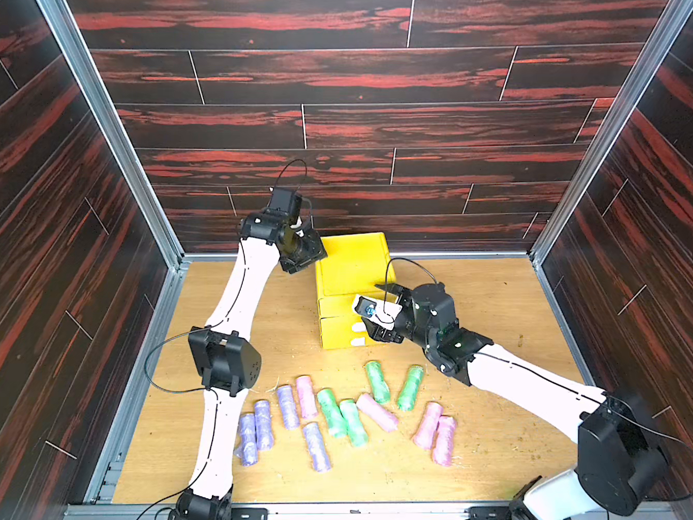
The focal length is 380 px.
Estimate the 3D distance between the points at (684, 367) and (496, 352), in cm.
44.6
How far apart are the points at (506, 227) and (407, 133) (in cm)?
47.6
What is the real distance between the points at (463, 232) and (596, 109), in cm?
43.5
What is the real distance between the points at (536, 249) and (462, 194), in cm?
35.8
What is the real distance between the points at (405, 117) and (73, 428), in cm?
100.6
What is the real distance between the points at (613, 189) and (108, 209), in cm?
122.6
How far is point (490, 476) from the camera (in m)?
0.820
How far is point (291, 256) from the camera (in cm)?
79.4
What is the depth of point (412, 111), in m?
0.887
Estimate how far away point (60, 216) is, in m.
0.757
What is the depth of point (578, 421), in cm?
45.7
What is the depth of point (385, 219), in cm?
115.7
